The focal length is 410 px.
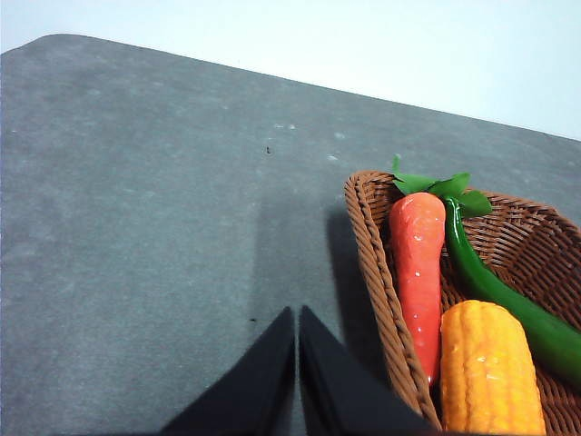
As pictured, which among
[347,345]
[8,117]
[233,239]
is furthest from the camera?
[8,117]

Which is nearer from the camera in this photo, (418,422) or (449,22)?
(418,422)

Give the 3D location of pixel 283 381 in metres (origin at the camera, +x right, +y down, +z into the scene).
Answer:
(-0.004, 0.035, 0.089)

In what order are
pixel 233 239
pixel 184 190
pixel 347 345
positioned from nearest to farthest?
pixel 347 345 → pixel 233 239 → pixel 184 190

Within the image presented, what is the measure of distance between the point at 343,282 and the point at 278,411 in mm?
239

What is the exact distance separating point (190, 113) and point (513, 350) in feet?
1.411

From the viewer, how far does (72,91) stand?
481 millimetres

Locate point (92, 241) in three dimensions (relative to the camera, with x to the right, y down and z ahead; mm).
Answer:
(-149, 17, 295)

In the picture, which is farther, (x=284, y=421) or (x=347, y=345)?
(x=347, y=345)

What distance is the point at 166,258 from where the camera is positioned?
0.298 m

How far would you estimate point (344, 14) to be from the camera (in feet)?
2.174

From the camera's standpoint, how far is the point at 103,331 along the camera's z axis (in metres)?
0.239

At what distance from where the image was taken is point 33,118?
411 millimetres

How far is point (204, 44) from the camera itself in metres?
0.681

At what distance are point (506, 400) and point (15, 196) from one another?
0.348 meters

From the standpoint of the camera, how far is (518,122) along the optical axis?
2.561 feet

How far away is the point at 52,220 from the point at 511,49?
28.68 inches

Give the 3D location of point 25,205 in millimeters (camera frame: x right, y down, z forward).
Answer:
(-205, -9, 308)

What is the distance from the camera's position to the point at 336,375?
0.279 feet

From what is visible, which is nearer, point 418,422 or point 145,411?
point 418,422

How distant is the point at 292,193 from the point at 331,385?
1.096 feet

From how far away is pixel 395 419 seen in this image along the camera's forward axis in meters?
0.071

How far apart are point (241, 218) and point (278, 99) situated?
1.038 feet
